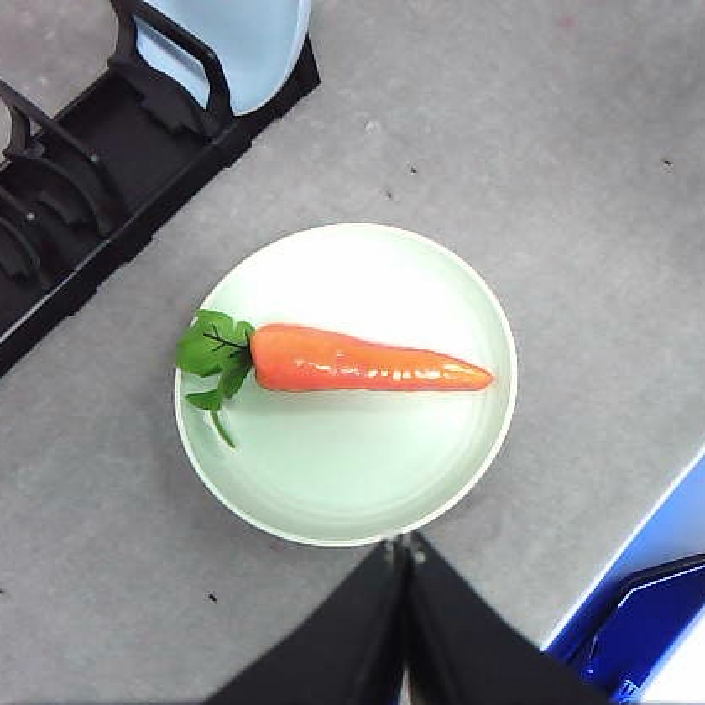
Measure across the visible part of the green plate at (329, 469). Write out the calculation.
Actual size ≈ 19.8 cm
Edges: (293, 539), (401, 230)
Size in the image = √((401 − 293)² + (539 − 230)²) = 327 px
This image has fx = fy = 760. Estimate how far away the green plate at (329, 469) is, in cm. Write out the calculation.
Distance = focal length × actual size ÷ size in the image = 760 × 19.8 ÷ 327 = 46.0 cm
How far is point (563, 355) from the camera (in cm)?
45.9
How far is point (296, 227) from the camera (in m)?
0.505
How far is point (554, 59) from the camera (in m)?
0.530
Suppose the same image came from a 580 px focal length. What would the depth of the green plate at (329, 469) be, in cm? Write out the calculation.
Distance = focal length × actual size ÷ size in the image = 580 × 19.8 ÷ 327 = 35.1 cm
